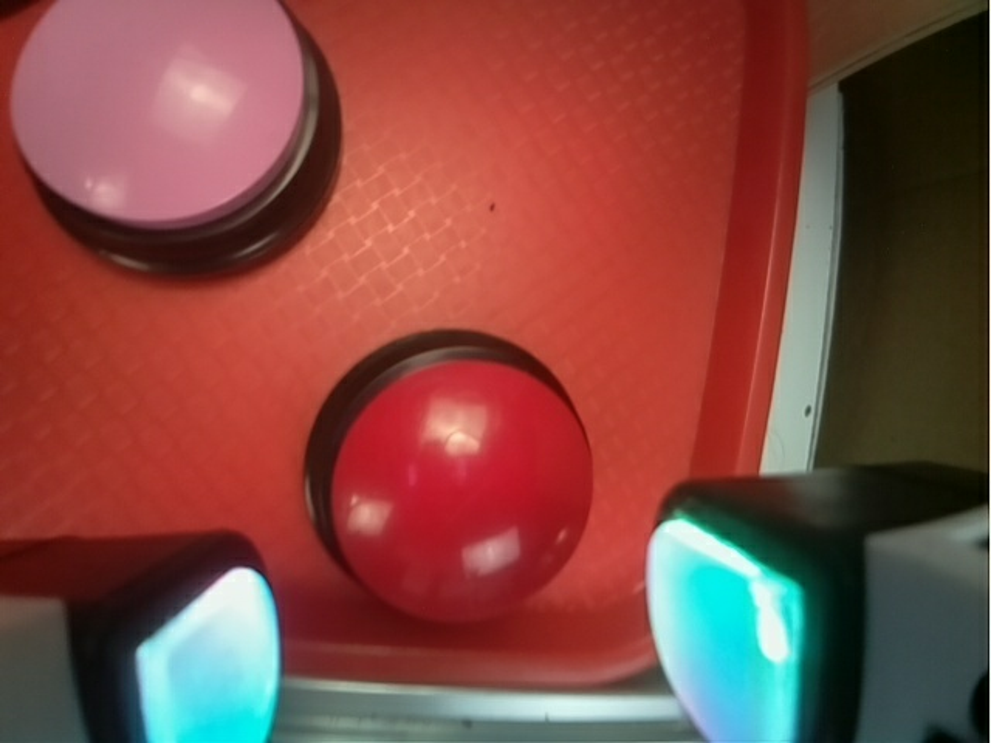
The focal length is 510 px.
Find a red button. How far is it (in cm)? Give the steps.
Location: (462, 483)
Opposite edges: (364, 358), (535, 592)
Size in the image = √((535 − 364)² + (592 − 358)²) = 290 px
True size ≈ 8.0 cm
Distance = focal length × true size / size in the image = 510 × 8.0 / 290 = 14.1 cm
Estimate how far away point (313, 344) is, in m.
0.15
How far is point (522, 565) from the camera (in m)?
0.14
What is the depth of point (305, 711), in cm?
15.1
